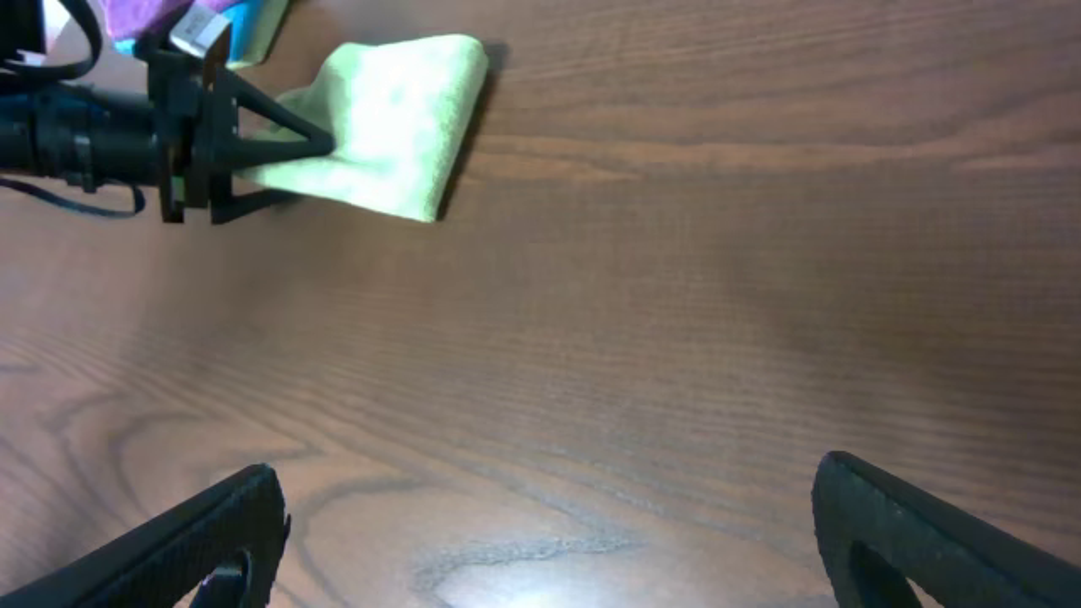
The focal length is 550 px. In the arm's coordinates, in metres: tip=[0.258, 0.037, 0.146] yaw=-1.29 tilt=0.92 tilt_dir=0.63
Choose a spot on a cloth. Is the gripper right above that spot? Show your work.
Cloth: at (389, 95)
Going straight down, the gripper lands at: (692, 527)
Gap right in the image ≈ -0.164 m
Gap up in the image ≈ 0.265 m
Image right, in the arm's axes = (cos(yaw), sin(yaw)) = (cos(-1.29), sin(-1.29)) = (0.277, -0.961)
Image up, in the arm's axes = (-sin(yaw), cos(yaw)) = (0.961, 0.277)
Move = gap right × image right + gap up × image up = -0.164 × (0.277, -0.961) + 0.265 × (0.961, 0.277) = (0.209, 0.231) m
New position = tip + move = (0.258, 0.037) + (0.209, 0.231) = (0.467, 0.268) m
Distance to move = √(0.209² + 0.231²) = 0.312 m
Lined up (within 0.02 m)? 0.312 ≥ 0.02, so no
